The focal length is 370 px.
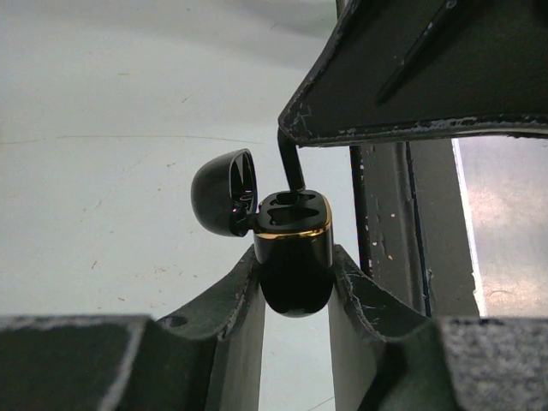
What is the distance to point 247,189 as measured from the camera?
103 millimetres

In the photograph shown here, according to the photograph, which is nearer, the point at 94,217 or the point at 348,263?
the point at 348,263

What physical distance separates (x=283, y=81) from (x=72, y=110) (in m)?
0.21

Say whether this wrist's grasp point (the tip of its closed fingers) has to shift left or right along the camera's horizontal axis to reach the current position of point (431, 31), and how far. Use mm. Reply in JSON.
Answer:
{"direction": "right", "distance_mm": 30}

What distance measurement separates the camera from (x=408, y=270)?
368mm

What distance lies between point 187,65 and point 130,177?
0.13m

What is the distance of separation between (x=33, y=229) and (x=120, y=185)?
7.6 cm

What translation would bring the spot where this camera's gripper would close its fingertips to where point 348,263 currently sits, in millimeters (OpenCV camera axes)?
(14, 0, -29)

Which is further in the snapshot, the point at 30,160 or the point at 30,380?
the point at 30,160

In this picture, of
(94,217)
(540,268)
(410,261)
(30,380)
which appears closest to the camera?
(30,380)

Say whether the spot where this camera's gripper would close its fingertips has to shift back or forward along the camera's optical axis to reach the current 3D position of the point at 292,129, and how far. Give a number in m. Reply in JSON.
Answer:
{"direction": "back", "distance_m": 0.022}

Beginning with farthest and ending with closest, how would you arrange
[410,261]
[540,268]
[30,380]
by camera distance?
[540,268], [410,261], [30,380]

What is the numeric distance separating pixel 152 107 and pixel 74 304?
7.54 inches

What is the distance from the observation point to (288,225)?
97 mm

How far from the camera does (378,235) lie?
14.71 inches

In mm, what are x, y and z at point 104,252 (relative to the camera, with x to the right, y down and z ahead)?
(-145, 40, 329)

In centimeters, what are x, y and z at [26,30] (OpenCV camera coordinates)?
(-23.5, -16.8, 37.0)

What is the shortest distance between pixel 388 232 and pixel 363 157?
0.278 feet

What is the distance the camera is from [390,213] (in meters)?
0.38

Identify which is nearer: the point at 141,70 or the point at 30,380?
the point at 30,380

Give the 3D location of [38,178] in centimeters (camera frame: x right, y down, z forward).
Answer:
(-20.4, -2.3, 33.6)

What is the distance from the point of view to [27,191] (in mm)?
332

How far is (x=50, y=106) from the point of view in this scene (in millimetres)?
355

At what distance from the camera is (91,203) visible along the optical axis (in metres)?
0.34

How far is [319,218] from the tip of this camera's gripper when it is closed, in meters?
0.05

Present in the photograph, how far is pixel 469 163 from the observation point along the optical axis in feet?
1.37

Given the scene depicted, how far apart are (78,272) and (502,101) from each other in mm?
332
